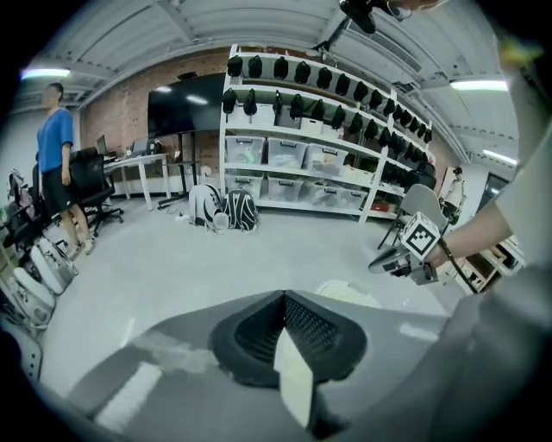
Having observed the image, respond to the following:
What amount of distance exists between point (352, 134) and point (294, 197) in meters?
1.020

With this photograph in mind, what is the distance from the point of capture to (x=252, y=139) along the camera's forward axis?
1.187 meters

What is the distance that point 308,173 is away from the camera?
136.3 centimetres

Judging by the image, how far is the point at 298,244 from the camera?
1168mm

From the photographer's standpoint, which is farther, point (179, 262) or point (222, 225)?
point (222, 225)

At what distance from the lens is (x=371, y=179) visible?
4.931ft

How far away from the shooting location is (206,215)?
114.1 centimetres

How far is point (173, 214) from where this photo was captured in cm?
137.5

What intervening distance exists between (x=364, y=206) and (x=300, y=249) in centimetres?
128.8

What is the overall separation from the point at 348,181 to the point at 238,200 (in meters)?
1.301

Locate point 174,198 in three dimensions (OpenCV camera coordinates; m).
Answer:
(-1.518, -0.369, 1.591)

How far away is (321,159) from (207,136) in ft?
5.388

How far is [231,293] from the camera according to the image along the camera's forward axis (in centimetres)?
68.7

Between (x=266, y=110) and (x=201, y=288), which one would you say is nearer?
(x=201, y=288)

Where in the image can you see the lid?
[347, 293]

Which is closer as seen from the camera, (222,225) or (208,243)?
(208,243)

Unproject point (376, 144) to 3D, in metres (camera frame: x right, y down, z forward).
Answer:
(1.443, -1.165, 1.484)

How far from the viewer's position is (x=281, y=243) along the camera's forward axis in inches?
46.00
